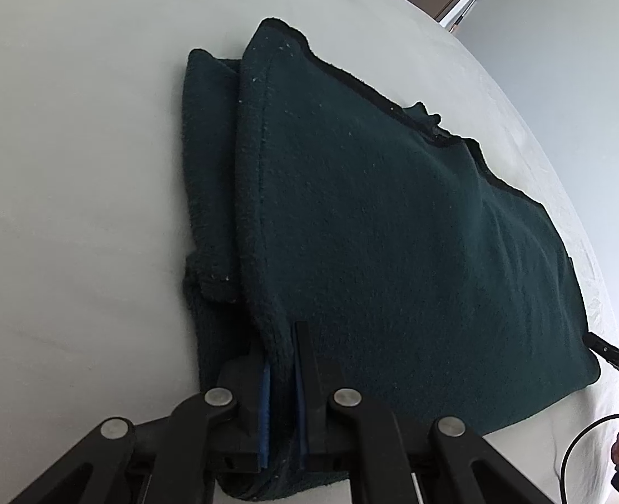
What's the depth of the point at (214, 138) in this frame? about 15 centimeters
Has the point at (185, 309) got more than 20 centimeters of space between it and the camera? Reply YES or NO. NO
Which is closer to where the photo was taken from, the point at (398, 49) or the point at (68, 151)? the point at (68, 151)
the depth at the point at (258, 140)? about 15 centimeters
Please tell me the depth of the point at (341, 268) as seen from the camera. about 15 centimeters
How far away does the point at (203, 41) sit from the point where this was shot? about 21 centimeters
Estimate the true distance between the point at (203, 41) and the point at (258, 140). about 13 centimeters
